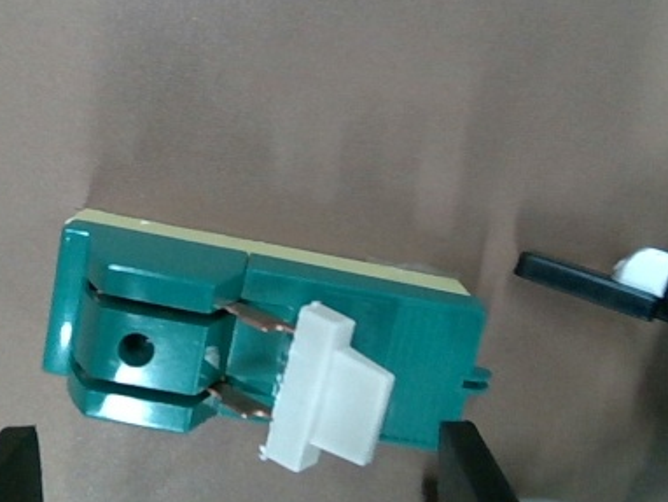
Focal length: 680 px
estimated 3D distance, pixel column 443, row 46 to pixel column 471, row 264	7 cm.
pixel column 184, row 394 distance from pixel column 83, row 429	7 cm.
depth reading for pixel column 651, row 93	21 cm.
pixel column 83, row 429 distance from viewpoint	22 cm.
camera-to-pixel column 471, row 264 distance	22 cm.
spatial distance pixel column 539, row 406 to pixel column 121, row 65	17 cm.
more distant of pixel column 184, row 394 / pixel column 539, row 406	Pixel column 539, row 406.
